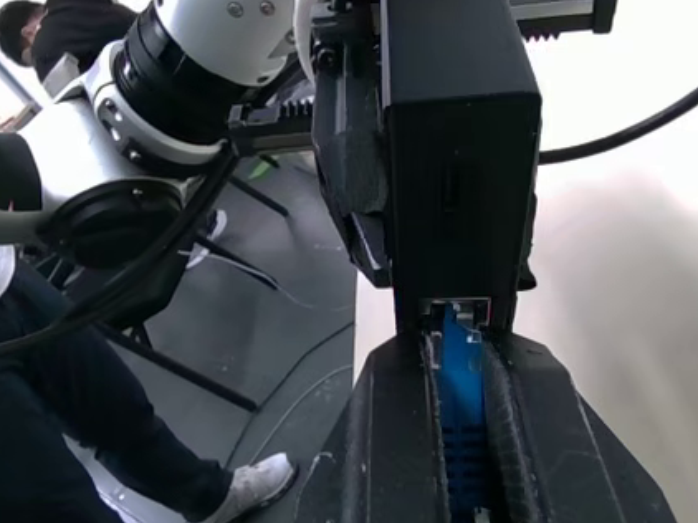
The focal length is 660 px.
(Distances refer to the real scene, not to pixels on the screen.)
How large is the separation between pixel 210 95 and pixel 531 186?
0.208m

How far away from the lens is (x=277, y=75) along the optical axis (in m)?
0.270

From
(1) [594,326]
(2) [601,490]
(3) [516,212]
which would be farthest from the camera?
(1) [594,326]

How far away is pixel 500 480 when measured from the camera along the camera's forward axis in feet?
0.229

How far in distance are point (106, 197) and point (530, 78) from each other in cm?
24.3

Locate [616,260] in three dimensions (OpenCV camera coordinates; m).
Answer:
(0.118, 0.000, 0.283)

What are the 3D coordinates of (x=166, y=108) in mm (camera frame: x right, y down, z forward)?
(-74, -62, 273)

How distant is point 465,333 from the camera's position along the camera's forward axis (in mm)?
92

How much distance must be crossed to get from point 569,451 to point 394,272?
0.038 metres

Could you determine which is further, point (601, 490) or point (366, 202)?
point (366, 202)

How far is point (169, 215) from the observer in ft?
0.999

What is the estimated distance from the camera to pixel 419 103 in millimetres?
79

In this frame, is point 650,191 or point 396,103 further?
point 650,191

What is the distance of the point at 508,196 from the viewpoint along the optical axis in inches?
3.36

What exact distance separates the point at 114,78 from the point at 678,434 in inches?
10.12

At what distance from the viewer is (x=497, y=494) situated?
2.80 inches

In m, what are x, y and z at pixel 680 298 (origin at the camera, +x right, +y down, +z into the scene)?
(0.130, 0.015, 0.249)

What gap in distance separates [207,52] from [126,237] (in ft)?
0.312

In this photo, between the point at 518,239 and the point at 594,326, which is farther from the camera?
the point at 594,326

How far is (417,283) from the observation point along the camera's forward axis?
0.094m

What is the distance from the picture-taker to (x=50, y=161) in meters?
0.291

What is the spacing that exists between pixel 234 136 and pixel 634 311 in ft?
0.581

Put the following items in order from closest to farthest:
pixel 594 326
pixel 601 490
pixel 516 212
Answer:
pixel 601 490 < pixel 516 212 < pixel 594 326
